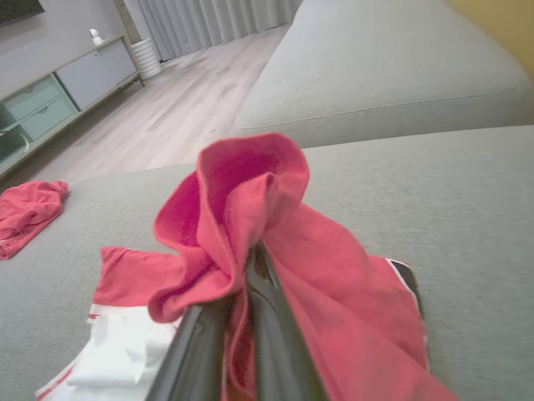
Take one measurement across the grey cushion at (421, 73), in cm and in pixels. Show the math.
Real size ≈ 55.2 cm
Edge pixels: (261, 73), (525, 73)
Size in the image = 525 − 261 = 264 px
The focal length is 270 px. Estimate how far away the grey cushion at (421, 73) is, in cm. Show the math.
Distance from the camera = focal length × real size ÷ size in the image = 270 × 55.2 ÷ 264 = 56.5 cm
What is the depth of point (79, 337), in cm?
25.5
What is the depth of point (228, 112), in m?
1.601
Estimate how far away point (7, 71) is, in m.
2.002
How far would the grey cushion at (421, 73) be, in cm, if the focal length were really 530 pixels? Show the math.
Distance from the camera = focal length × real size ÷ size in the image = 530 × 55.2 ÷ 264 = 110.8 cm
